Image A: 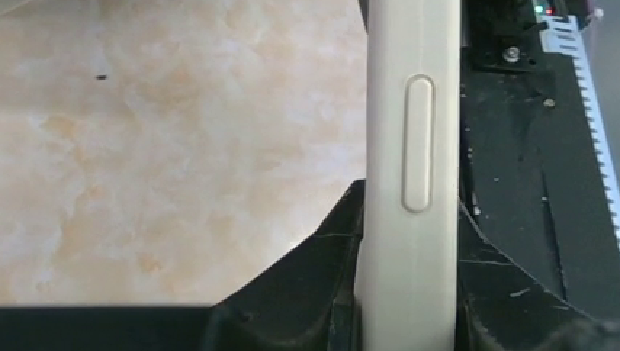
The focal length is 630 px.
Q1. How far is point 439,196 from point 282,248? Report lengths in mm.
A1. 350

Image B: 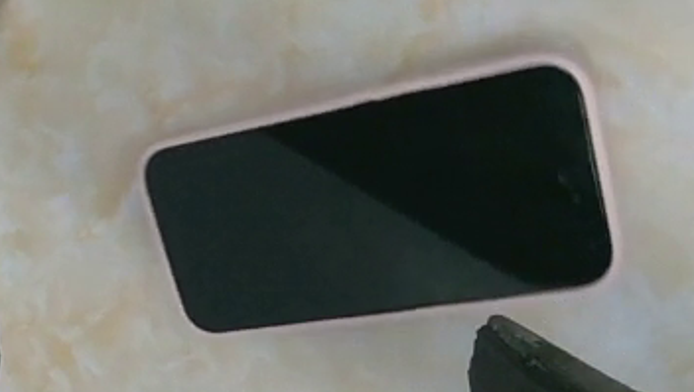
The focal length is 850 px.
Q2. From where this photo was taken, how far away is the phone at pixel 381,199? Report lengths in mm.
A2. 276

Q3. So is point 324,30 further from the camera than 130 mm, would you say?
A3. yes

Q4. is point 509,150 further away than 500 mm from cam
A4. no

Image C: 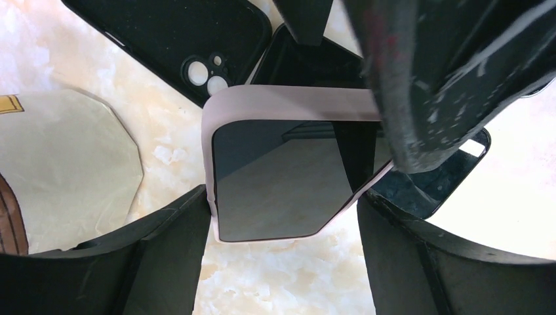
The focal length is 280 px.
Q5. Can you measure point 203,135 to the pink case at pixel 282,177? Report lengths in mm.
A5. 37

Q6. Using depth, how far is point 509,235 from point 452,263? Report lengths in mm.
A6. 168

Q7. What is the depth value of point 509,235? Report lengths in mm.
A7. 185

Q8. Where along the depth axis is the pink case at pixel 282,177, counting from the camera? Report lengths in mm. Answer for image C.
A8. 109

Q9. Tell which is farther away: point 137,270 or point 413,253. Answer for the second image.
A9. point 137,270

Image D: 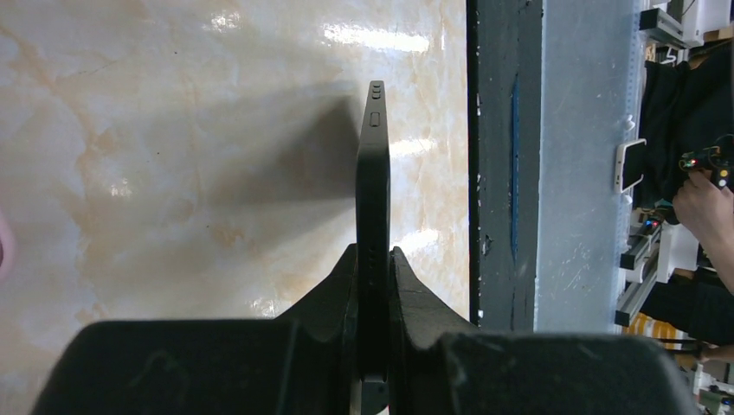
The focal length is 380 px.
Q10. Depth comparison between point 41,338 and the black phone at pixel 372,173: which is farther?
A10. point 41,338

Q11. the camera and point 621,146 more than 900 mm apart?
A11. no

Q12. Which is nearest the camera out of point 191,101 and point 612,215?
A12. point 191,101

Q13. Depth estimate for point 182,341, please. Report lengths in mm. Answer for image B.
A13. 327

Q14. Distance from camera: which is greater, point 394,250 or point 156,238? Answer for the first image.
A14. point 156,238

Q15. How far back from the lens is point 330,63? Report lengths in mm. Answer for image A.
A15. 499

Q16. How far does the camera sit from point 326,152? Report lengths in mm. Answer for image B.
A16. 276

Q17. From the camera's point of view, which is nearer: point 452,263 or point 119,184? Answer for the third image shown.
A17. point 452,263

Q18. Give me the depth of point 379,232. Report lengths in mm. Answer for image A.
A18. 83

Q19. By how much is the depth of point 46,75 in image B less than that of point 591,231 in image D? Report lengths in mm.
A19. 254

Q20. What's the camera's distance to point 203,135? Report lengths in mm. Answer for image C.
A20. 84

